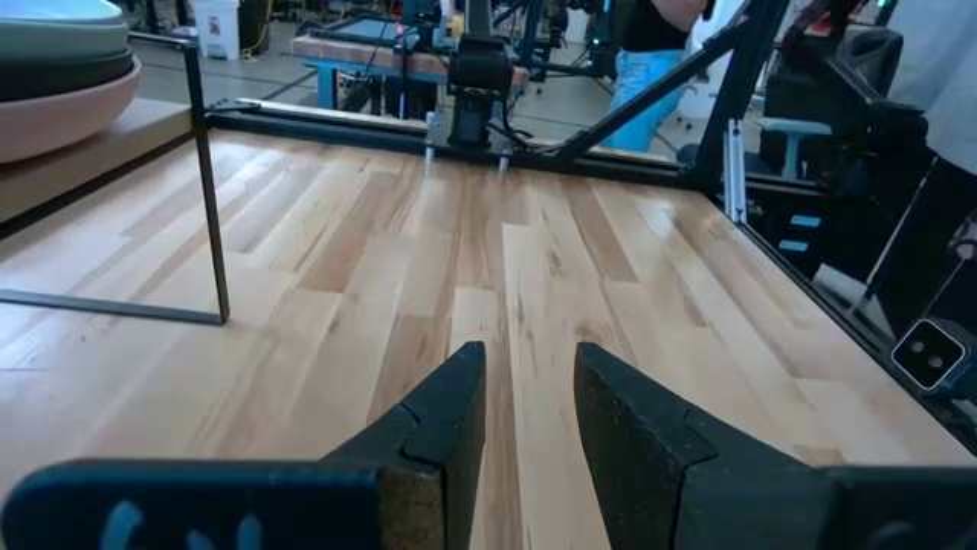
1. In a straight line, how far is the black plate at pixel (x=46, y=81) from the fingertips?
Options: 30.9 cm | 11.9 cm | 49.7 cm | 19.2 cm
19.2 cm
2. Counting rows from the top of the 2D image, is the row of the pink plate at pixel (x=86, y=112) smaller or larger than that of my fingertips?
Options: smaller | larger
smaller
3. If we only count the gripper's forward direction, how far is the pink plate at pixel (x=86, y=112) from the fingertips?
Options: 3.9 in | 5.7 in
3.9 in
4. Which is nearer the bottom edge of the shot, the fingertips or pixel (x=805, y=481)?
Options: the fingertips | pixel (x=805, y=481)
pixel (x=805, y=481)
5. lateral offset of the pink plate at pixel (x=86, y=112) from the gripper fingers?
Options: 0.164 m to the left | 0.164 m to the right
0.164 m to the left
